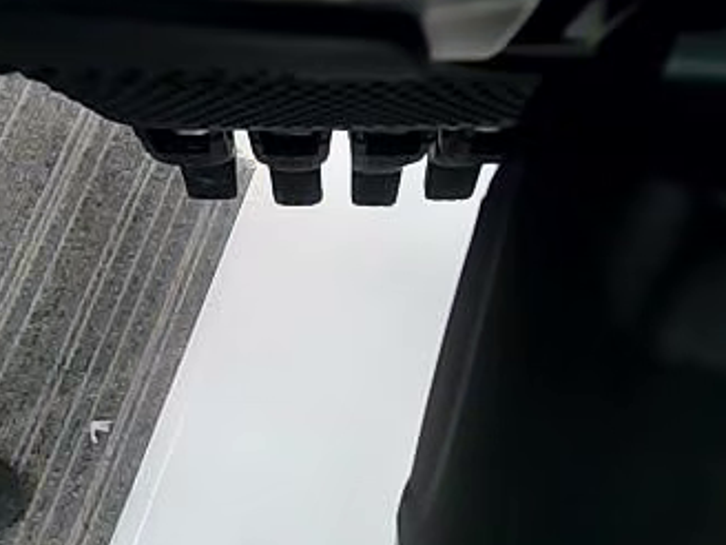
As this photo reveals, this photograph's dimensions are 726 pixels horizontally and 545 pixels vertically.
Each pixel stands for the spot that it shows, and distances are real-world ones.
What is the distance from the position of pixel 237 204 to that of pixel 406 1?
2.119 ft

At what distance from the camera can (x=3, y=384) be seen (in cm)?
55.0

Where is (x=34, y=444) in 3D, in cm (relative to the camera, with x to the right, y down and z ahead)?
(-28.8, 14.9, 55.4)

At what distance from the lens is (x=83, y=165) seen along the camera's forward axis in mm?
618

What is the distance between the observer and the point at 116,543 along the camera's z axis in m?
0.548

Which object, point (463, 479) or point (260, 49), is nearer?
point (260, 49)

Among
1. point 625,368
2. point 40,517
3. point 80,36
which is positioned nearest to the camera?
point 80,36

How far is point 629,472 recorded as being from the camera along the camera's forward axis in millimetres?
73

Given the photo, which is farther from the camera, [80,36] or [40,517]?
[40,517]

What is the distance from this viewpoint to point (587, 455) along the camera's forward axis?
7.6 cm

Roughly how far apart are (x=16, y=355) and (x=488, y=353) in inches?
22.82

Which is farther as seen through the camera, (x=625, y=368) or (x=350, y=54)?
(x=625, y=368)

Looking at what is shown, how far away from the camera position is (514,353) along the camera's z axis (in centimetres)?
7.9

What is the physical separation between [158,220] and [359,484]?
0.461m

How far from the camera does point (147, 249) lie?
2.076 ft

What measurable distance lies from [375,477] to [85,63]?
20.9 centimetres

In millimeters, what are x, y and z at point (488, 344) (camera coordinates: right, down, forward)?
(15, 9, 80)

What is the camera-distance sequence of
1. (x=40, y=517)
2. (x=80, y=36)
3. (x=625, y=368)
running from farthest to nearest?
(x=40, y=517)
(x=625, y=368)
(x=80, y=36)

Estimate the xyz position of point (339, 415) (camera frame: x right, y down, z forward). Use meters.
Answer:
(-0.011, 0.063, 0.288)

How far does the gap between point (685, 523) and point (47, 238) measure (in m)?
0.613

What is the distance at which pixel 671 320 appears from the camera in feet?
0.243

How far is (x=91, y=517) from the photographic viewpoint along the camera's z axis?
566 mm

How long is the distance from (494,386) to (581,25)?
1.60 inches
